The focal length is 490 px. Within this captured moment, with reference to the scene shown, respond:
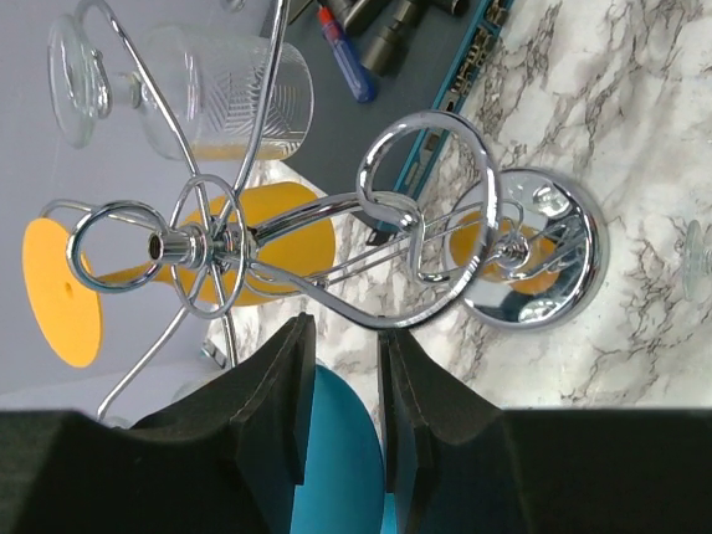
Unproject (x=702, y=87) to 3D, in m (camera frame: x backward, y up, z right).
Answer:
(-0.345, 0.131, 0.253)

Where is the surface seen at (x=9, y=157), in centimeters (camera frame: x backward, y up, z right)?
(-50.2, 11.3, -35.5)

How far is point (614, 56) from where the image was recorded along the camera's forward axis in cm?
38.3

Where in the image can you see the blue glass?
(339, 447)

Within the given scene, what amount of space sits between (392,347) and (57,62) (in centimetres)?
22.5

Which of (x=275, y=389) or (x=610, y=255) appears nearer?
(x=275, y=389)

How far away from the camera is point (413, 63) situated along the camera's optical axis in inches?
17.98

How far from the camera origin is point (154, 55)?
239 mm

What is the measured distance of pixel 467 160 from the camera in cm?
47.0

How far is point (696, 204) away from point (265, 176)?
1.638 feet

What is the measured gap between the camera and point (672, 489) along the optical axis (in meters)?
0.030

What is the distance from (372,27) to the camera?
0.486 metres

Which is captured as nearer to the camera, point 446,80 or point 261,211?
point 261,211

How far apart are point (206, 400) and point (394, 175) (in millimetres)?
410

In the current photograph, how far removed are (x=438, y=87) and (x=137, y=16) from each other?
0.334 meters

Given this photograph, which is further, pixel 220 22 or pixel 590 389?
pixel 220 22

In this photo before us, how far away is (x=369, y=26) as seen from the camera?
1.605ft

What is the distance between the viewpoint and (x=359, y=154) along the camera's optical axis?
1.648 feet
